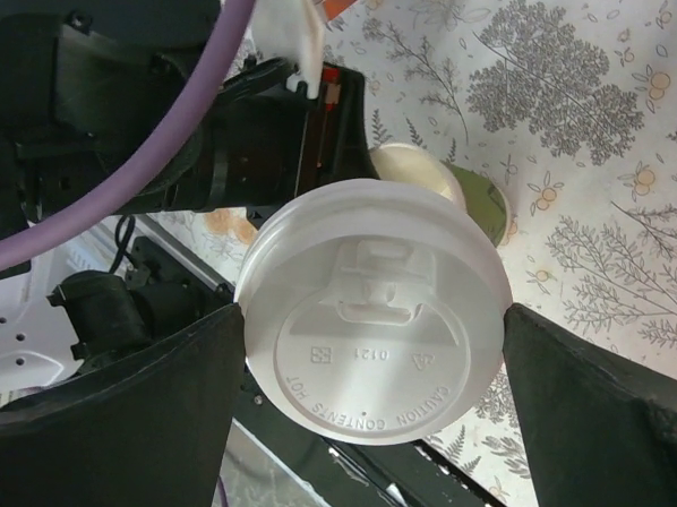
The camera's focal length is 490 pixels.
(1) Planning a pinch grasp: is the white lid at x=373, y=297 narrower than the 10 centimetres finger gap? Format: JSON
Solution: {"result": true}
